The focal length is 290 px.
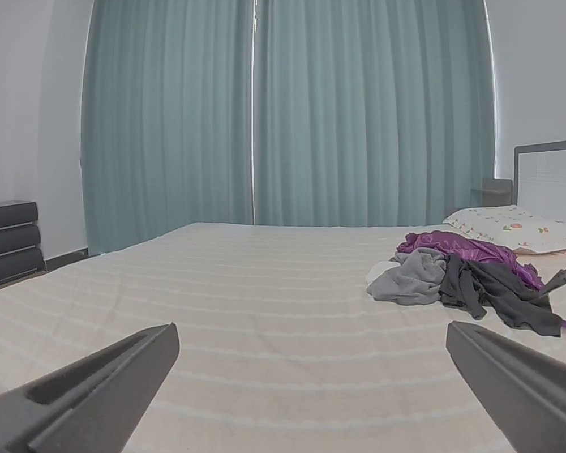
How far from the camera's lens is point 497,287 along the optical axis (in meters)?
0.580

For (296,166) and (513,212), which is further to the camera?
(296,166)

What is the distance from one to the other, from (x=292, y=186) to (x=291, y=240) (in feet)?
2.277

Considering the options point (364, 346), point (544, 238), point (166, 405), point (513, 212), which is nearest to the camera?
point (166, 405)

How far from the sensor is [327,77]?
1.764 meters

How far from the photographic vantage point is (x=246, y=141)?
1.952m

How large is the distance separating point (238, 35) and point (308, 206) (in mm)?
1329

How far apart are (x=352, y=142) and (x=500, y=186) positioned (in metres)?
1.010

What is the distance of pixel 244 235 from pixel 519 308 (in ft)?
3.930

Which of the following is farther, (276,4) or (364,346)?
(276,4)

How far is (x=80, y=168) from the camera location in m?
2.304

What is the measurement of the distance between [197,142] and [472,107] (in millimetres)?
1963

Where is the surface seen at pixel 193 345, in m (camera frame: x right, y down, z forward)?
(-0.172, 0.228, 0.540)

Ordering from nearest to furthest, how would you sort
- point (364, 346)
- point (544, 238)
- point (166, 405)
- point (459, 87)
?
point (166, 405)
point (364, 346)
point (544, 238)
point (459, 87)

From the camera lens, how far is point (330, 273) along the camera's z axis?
0.907m

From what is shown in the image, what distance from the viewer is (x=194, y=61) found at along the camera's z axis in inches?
75.84

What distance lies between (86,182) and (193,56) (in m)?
1.443

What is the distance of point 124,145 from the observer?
2.194 m

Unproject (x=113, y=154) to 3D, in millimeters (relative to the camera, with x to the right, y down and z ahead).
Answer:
(-1425, -564, 2230)

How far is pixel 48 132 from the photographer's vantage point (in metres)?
1.951

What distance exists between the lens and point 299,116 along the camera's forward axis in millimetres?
1854

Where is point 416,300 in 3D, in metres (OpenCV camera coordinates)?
(0.311, 0.183, 0.649)
